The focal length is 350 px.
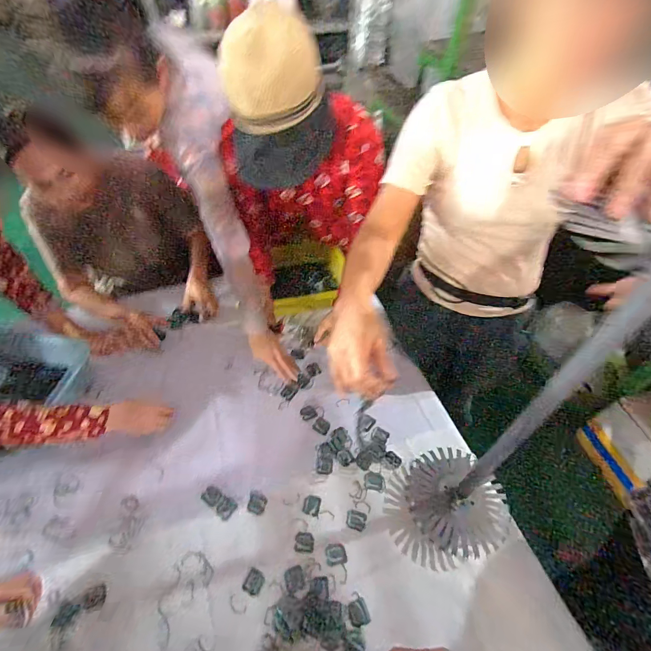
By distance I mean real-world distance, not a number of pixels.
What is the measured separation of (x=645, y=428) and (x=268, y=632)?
4.613ft

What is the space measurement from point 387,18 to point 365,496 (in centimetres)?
271.6

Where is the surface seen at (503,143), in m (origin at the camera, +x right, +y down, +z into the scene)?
(0.285, -0.293, 0.570)

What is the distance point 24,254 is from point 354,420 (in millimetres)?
933

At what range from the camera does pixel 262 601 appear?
67.2cm

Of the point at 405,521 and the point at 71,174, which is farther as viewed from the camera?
the point at 71,174

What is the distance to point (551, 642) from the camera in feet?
2.147

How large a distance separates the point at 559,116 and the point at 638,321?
1213 mm

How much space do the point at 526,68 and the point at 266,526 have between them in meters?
0.924

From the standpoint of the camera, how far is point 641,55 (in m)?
0.464

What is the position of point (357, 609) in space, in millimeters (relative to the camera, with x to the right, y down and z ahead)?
(59, 530, 665)

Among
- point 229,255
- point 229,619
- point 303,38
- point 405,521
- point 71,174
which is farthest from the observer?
point 71,174

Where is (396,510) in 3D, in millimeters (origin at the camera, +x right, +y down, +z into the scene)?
(151, 396, 763)

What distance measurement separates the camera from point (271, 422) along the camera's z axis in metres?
0.881

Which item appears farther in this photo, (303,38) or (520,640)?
(520,640)

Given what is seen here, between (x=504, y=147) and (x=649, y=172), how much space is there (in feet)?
1.094

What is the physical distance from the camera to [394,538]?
2.408ft

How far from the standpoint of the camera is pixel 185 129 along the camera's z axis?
78.3 cm

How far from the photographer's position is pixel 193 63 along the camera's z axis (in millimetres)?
749

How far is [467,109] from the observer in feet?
1.882

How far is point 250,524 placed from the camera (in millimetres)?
745

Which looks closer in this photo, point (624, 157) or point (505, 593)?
point (624, 157)

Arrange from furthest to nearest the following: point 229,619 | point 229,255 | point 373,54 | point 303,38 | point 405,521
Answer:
point 373,54
point 229,255
point 405,521
point 229,619
point 303,38
